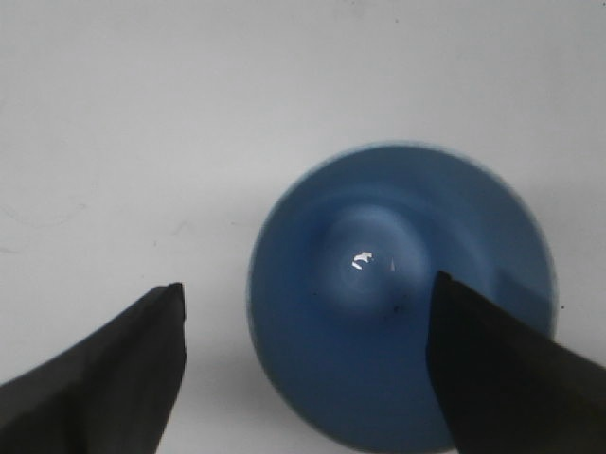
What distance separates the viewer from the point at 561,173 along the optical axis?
19.7cm

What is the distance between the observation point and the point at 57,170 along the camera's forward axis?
19.9 centimetres

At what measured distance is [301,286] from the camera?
0.185 meters

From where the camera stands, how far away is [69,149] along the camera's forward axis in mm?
200

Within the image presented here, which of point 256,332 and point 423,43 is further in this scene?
point 423,43

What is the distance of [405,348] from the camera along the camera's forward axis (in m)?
0.167

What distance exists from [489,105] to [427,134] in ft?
0.095

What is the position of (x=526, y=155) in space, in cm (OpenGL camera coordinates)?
(9.5, 2.1, -19.8)

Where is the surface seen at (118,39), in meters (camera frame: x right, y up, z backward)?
(-0.080, 0.072, -0.203)

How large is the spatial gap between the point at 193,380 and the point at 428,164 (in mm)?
133

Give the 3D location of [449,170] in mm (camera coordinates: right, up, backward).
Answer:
(41, 10, -131)

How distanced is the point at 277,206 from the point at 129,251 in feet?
0.294

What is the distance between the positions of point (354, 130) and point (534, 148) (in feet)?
0.251

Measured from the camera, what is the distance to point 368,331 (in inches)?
7.29

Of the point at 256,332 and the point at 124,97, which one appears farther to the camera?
the point at 124,97

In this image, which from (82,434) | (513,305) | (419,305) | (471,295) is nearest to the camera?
(82,434)

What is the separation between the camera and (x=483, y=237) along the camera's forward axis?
0.147m

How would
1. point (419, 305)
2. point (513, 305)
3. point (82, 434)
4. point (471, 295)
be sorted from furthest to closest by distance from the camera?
point (419, 305) → point (513, 305) → point (471, 295) → point (82, 434)

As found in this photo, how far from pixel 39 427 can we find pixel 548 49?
21.9 centimetres

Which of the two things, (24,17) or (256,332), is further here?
(24,17)

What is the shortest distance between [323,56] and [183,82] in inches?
2.43

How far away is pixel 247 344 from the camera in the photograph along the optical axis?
19.6cm

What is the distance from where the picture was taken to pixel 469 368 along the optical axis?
0.097 metres
